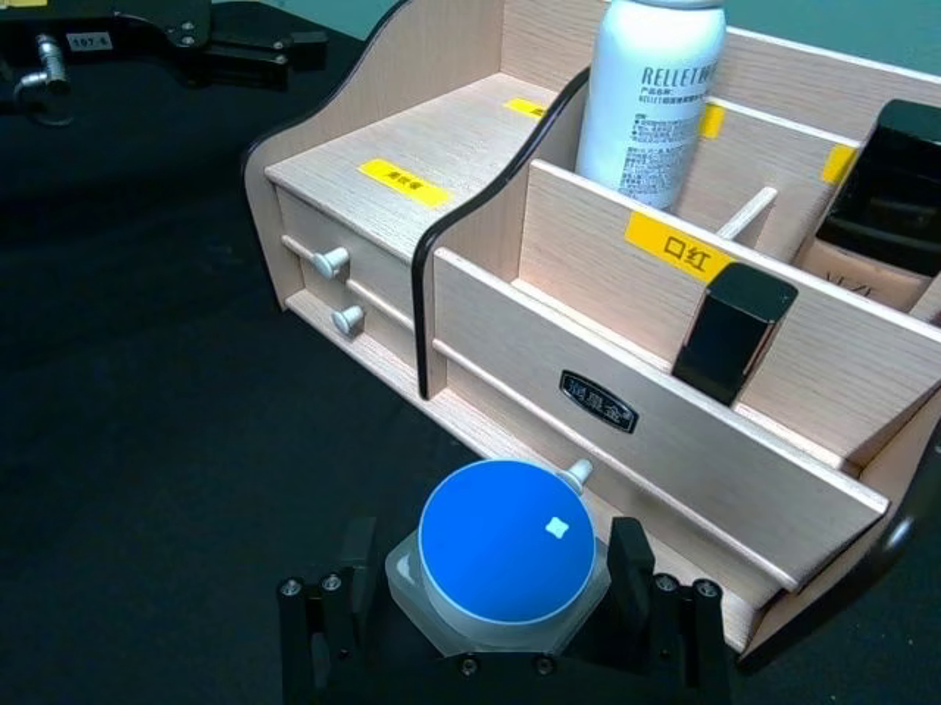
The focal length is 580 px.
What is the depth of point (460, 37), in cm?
32.1
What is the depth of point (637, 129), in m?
0.208
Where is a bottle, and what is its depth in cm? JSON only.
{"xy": [657, 47], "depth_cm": 18.9}
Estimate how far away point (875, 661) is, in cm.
20.1
